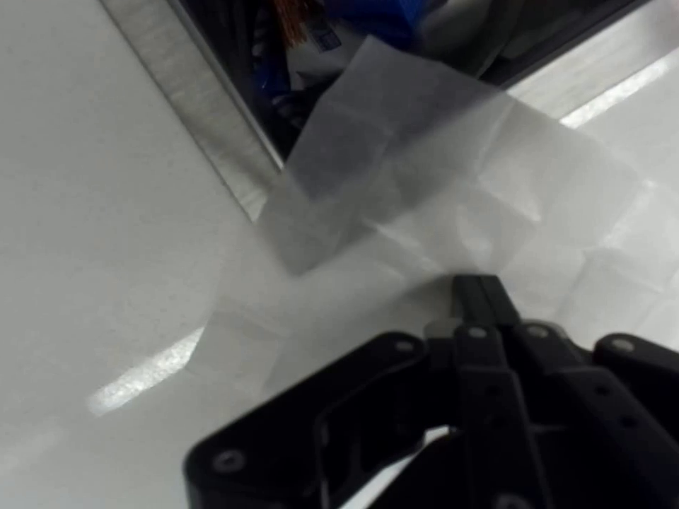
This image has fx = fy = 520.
**Question:** Let me know the depth of the napkin at pixel (x=461, y=201). I need it in cm. Tell me briefly.
**Answer:** Around 15.7 cm.

**Question:** Find the depth of the glossy counter at pixel (x=66, y=248). I need it in cm. Answer in a sentence.
**Answer:** It's roughly 16.8 cm from the lens.

**Question:** Along the viewing direction, how far away is point (x=160, y=178), in cm? Answer in a sentence.
**Answer:** I'd estimate 16.3 cm.

